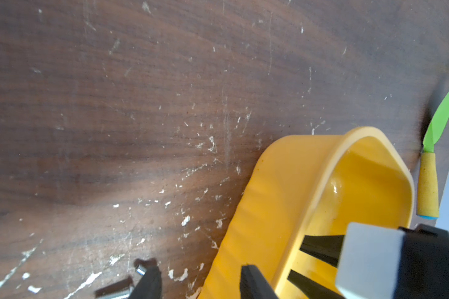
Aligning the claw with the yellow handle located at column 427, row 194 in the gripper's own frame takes 15 inches to the right and 4 inches down.
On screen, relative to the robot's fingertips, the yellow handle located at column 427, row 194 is higher.
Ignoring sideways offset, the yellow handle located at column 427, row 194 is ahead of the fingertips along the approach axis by 8 inches.
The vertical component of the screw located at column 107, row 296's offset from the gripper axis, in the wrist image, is 2 inches down.
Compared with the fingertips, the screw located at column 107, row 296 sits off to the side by 2 inches to the left.
